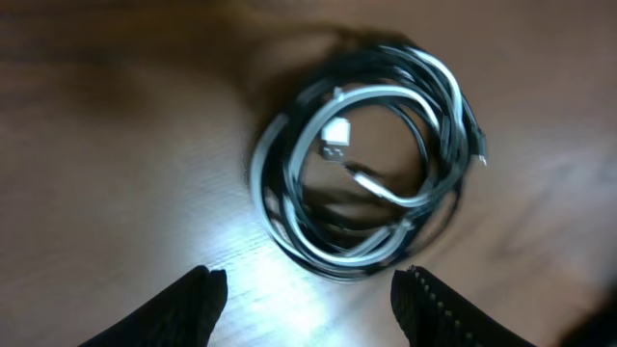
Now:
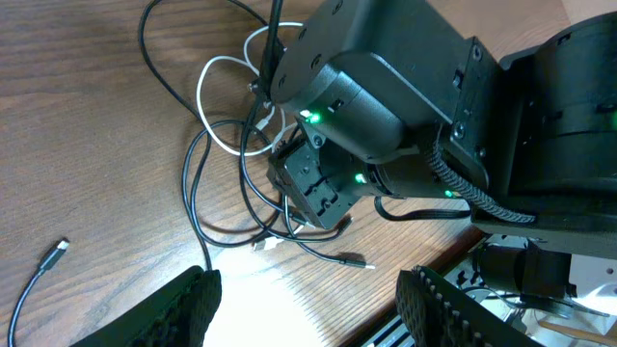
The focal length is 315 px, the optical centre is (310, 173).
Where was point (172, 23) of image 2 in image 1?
out of view
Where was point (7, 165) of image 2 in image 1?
out of view
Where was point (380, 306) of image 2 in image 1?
out of view
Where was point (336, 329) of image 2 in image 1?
out of view
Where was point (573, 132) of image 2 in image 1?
out of view
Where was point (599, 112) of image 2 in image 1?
moved
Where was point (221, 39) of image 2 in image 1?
out of view
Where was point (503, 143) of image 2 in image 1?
out of view
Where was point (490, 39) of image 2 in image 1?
out of view
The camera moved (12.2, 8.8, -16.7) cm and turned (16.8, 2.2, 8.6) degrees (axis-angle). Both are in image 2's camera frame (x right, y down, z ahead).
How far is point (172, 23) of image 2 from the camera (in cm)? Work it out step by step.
In image 1: out of view, so can't triangulate
Depth ≈ 35.2 cm
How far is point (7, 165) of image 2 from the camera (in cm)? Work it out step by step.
In image 1: out of view, so can't triangulate
Depth ≈ 28.0 cm
